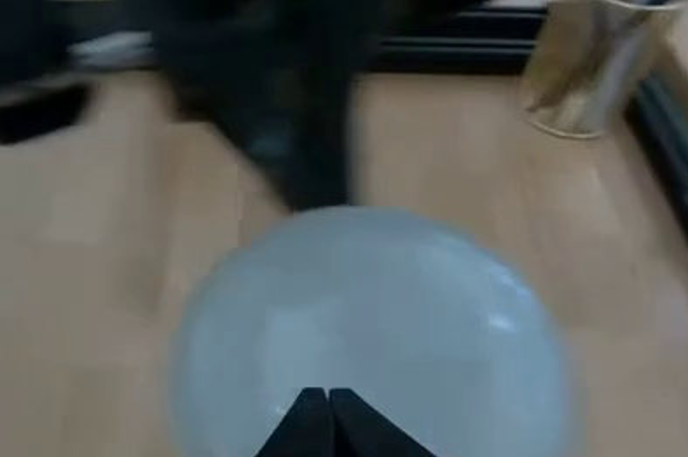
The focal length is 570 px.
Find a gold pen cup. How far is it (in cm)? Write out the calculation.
Position in the image: (601, 40)
Edges: (543, 29), (641, 78)
Size in pixels = sqrt((641 - 543)^2 + (78 - 29)^2) = 110 px
Real size: about 7.7 cm
Distance = focal length * real size / size in pixels = 570 * 7.7 / 110 = 39.9 cm
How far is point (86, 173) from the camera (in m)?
0.38
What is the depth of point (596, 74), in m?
0.40
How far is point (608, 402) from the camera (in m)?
0.30
